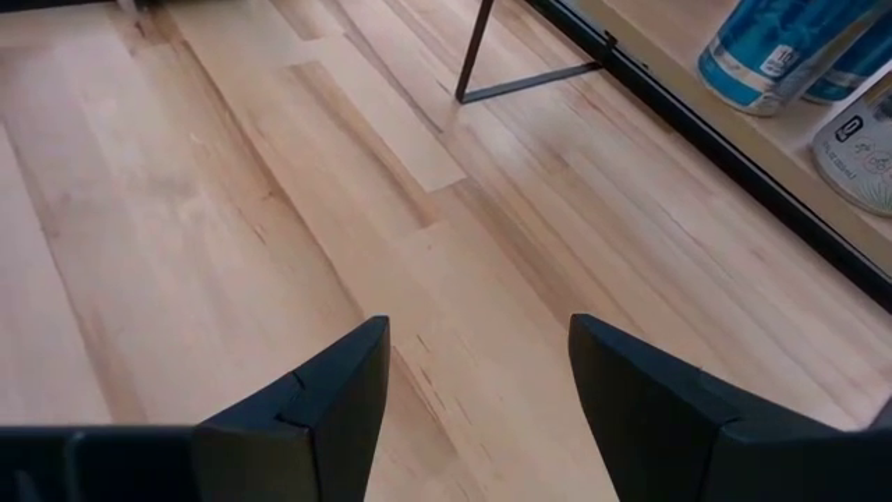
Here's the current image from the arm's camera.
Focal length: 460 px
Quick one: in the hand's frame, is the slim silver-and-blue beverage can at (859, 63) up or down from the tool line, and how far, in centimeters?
Up: 6.7 cm.
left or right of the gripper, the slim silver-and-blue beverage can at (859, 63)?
Right.
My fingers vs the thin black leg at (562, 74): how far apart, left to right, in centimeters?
Right: 11.7 cm.
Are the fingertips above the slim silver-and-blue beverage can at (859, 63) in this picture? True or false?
False.
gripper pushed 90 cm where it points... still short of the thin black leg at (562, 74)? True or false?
False.
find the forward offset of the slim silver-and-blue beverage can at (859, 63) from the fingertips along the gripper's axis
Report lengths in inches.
6.5 in.
